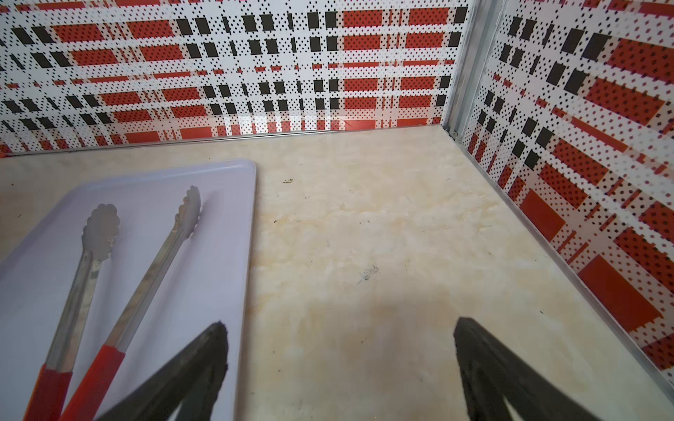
> what's the forward distance to the lilac tray near [218, 236] from the fingertips along the gripper's pointing direction
Measure in inches. No need to be exact.
7
> Which direction and how far sideways to align the fingertips with the lilac tray near [218, 236]? Measure in inches. No need to be exact.
6 to the left
